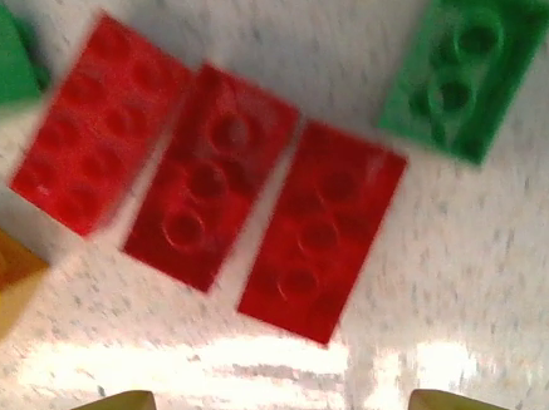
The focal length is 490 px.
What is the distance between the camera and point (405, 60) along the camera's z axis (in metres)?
0.15

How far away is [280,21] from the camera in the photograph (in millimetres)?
161

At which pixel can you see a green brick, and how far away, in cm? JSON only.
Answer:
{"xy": [467, 59], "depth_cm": 14.0}

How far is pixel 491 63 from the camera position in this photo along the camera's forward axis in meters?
0.14

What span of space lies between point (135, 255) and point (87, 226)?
0.75 inches

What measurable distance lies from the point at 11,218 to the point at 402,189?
140 millimetres

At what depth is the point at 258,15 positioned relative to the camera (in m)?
0.16

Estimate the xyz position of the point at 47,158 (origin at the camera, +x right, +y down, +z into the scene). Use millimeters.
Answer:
(-71, -14, 154)

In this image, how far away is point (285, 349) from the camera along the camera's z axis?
0.583ft

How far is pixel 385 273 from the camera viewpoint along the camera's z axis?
6.69 inches

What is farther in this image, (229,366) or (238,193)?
(229,366)

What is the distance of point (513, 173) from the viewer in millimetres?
161

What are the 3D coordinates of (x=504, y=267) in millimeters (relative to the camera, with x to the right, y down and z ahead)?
(78, 22, 166)

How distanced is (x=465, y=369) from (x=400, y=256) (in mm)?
49

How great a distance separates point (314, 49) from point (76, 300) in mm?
124

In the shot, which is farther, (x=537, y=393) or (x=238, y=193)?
(x=537, y=393)

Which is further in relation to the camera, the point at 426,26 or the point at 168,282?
the point at 168,282

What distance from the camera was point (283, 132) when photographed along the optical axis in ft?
0.49
